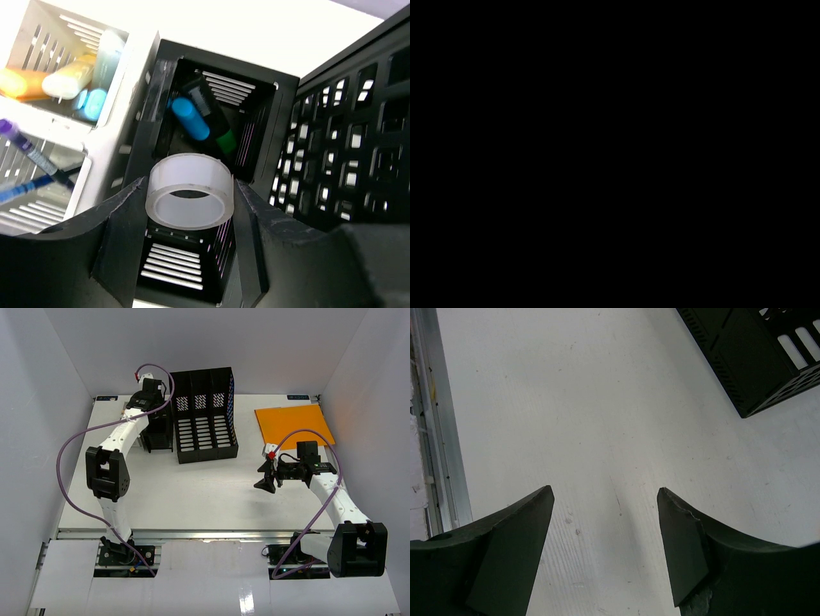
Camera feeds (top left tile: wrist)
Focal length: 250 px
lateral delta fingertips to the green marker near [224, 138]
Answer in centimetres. Around 2.8 centimetres right.
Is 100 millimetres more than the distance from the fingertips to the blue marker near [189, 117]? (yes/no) Yes
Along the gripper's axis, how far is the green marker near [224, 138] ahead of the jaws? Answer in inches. Roughly 3.3 inches ahead of the tips.
